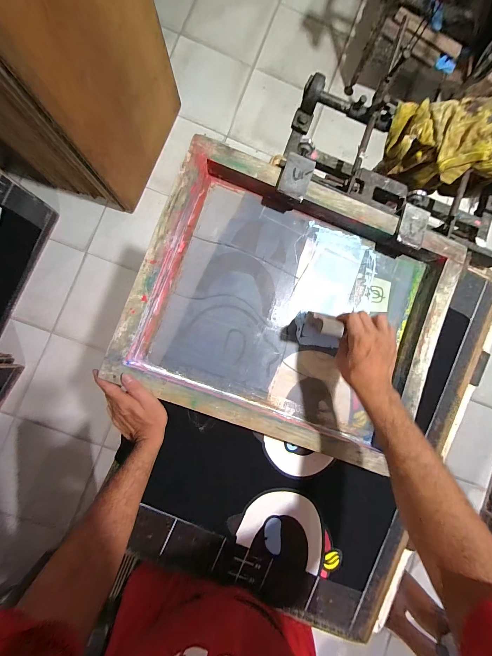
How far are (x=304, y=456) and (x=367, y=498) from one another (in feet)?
0.514

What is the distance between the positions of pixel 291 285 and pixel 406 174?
1.505ft

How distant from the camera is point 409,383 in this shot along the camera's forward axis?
49.8 centimetres

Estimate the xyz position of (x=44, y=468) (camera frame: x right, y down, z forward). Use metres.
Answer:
(-0.959, 0.670, 1.246)

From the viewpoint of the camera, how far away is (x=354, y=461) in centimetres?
48.3

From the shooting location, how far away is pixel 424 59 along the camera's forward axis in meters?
1.201

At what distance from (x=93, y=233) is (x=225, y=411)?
1.194 meters

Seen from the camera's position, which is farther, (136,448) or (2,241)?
(2,241)

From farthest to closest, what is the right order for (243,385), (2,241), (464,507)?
(2,241) > (243,385) > (464,507)

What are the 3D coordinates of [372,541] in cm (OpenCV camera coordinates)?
(25.6, 43.0, 52.7)

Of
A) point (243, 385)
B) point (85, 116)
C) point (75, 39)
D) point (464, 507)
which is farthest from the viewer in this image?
point (85, 116)

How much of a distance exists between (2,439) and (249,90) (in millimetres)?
2053

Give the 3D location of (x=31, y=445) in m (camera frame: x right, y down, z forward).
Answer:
(-0.995, 0.545, 1.214)

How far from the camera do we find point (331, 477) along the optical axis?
524mm

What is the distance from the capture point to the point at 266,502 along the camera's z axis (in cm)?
50.6

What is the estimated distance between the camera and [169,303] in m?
0.502

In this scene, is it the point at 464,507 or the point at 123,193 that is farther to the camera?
the point at 123,193

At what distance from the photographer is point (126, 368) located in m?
0.448

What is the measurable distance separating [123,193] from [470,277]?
1.279 m

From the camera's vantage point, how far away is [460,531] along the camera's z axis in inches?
11.12

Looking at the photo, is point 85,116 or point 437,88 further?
point 437,88

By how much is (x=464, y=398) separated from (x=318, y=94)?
0.692 m

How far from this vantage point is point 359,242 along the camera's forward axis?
54.2 centimetres
